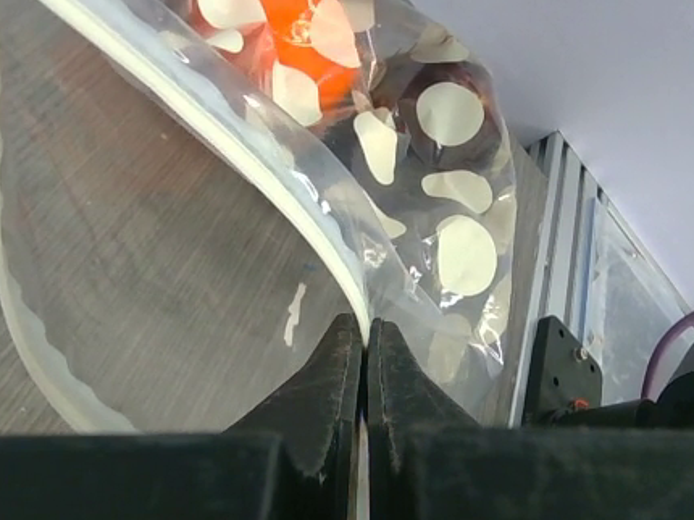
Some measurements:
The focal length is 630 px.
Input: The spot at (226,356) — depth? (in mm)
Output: 248 mm
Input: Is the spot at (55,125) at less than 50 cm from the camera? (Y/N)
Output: Y
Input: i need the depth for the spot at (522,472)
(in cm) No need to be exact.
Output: 3 cm
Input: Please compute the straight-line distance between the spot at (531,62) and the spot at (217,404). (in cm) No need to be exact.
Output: 42 cm
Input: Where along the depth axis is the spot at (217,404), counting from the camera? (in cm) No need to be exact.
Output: 24 cm
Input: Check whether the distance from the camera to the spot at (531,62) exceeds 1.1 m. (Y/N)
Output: N
